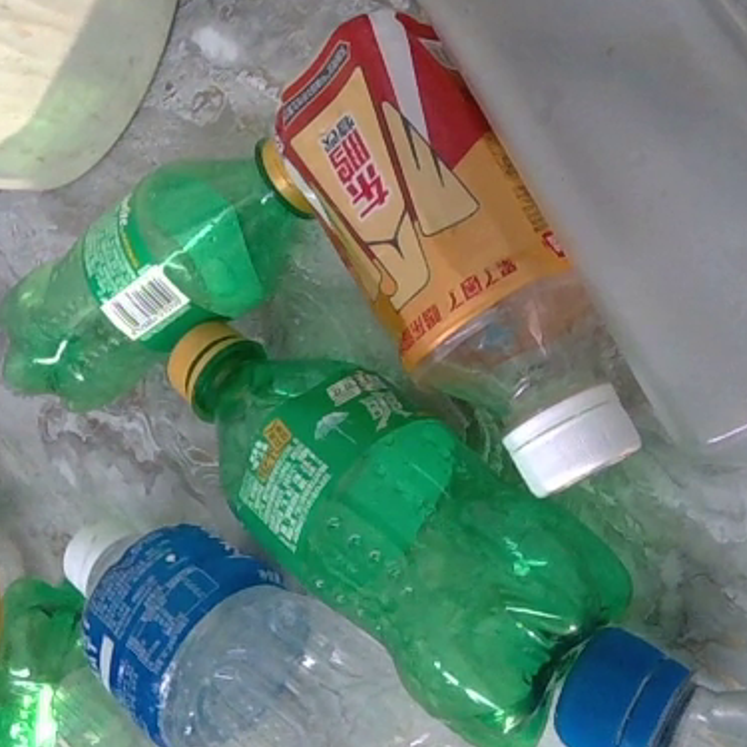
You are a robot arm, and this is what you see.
Which half of a non-mirrored copy of this photo contains the green bottle seen at column 132, row 287, right or left?

left

To help someone find the orange-labelled bottle seen at column 431, row 238, should I tell them to look right of the green bottle seen at column 132, row 287 in the image?

yes

Is the orange-labelled bottle seen at column 431, row 238 the wrong answer to 'which is more to the left in this image, the orange-labelled bottle seen at column 431, row 238 or the blue-labelled bottle seen at column 162, row 636?'

yes

Camera's-eye view: which sideways move, left or right, would carry the gripper clear of the blue-labelled bottle seen at column 162, row 636?

right

